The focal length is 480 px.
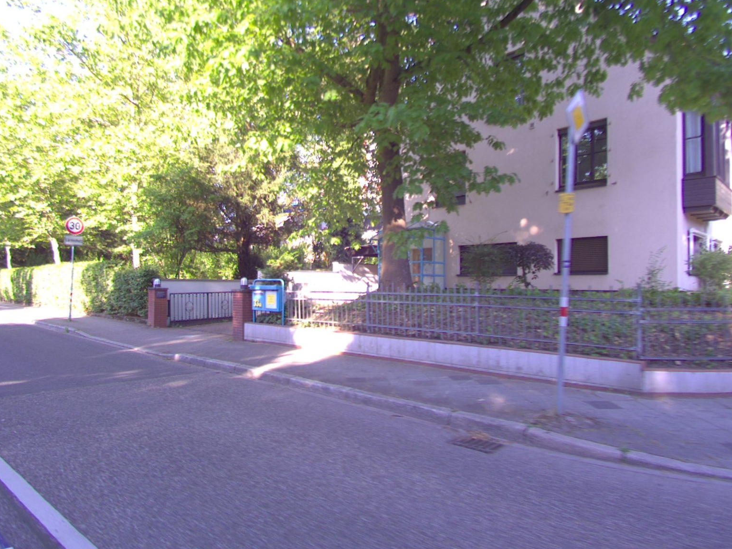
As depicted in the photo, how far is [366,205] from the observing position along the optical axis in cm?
1420

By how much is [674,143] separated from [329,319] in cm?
998

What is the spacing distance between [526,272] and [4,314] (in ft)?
66.9

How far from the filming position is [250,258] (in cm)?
2028

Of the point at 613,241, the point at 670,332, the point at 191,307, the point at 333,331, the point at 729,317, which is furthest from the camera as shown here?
the point at 191,307

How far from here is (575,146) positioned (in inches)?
199

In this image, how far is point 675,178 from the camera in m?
12.4

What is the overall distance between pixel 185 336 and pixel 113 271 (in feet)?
19.7

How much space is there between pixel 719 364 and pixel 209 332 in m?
11.2

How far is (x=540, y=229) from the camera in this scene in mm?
14818

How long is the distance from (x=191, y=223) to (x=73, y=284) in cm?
701

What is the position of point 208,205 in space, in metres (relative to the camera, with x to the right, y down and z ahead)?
(-5.65, -2.41, 16.76)

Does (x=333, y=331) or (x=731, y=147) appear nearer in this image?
(x=333, y=331)

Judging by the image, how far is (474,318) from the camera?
28.1 ft

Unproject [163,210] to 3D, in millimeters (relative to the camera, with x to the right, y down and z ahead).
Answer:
(-6638, -2026, 15248)

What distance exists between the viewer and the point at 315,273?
19756mm

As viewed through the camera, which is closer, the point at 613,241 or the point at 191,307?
the point at 613,241

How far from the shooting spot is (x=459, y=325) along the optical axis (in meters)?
8.56

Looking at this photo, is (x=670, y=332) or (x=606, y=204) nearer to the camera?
(x=670, y=332)

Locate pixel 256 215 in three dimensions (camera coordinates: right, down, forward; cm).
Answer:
(-420, -220, 1798)

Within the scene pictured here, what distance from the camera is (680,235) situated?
1245 cm

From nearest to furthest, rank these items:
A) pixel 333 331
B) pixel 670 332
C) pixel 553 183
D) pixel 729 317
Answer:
pixel 670 332 < pixel 729 317 < pixel 333 331 < pixel 553 183

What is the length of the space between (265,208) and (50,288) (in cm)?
1026
